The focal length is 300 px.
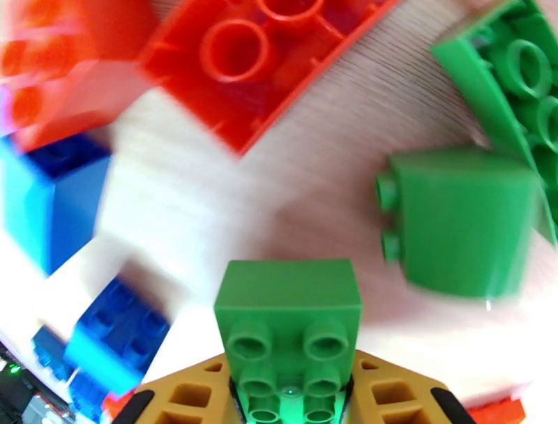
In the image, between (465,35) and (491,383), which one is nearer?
(465,35)

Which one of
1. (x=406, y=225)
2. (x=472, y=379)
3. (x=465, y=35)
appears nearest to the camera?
(x=465, y=35)

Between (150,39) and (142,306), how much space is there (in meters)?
0.095

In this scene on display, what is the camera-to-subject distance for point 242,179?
82 mm

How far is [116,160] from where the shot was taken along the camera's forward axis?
0.083 m

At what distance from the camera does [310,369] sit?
0.063 metres

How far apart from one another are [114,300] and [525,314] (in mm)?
174

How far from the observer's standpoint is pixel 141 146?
8.0 cm

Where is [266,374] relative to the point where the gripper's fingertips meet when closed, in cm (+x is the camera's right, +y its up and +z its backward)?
(-0.8, 1.2, 2.7)

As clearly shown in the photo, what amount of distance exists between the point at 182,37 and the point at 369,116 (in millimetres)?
50

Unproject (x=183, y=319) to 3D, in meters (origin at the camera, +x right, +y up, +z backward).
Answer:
(-0.042, -0.040, -0.108)

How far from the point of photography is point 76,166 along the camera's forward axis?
0.066 metres

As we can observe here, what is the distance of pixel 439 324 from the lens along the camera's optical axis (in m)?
0.097

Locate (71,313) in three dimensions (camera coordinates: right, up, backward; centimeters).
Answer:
(-12.3, -5.3, -12.3)

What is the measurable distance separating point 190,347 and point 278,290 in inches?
3.04

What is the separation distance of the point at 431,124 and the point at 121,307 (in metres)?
0.120

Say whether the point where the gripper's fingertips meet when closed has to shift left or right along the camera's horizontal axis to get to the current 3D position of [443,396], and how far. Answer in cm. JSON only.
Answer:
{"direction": "right", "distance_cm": 3.7}

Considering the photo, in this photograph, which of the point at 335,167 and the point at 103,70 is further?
the point at 335,167

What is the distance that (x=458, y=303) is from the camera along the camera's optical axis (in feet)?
0.301

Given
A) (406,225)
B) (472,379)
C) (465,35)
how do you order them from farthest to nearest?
(472,379), (406,225), (465,35)

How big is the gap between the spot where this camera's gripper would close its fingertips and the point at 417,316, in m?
0.047

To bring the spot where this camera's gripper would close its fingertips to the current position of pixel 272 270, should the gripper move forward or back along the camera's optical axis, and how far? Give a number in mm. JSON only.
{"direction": "back", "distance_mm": 19}

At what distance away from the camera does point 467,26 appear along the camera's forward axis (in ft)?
0.135

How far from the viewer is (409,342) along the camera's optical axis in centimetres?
10.1

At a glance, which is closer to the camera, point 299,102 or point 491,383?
point 299,102

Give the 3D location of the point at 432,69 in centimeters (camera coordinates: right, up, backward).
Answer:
(3.8, 4.0, -6.3)

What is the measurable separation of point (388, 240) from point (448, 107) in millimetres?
40
